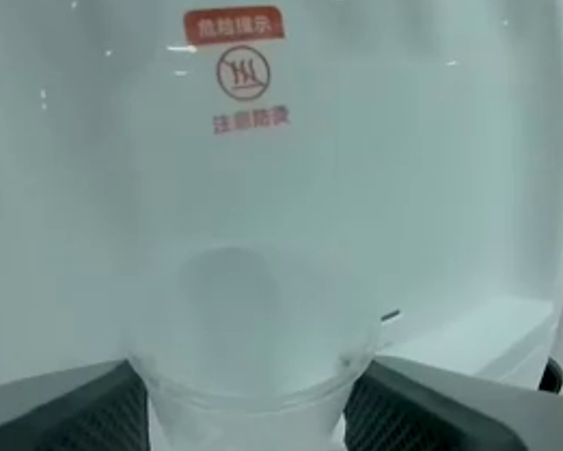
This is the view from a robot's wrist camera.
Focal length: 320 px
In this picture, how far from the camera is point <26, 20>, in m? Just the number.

0.069

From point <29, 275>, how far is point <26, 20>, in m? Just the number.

0.082

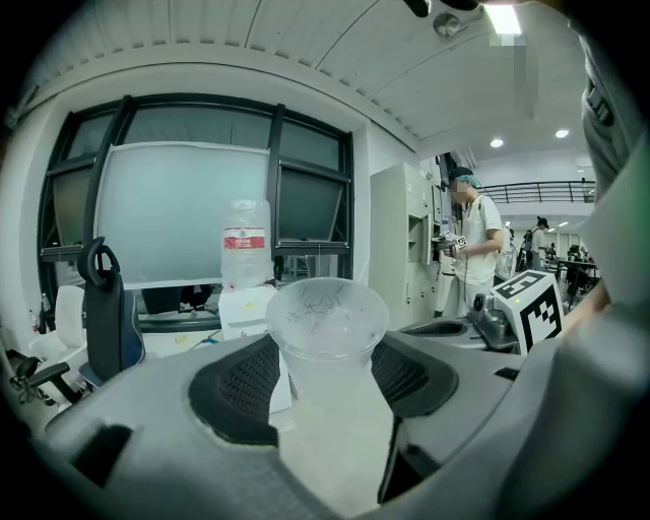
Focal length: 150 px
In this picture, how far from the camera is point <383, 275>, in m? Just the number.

1.399

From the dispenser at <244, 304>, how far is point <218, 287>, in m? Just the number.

1.655

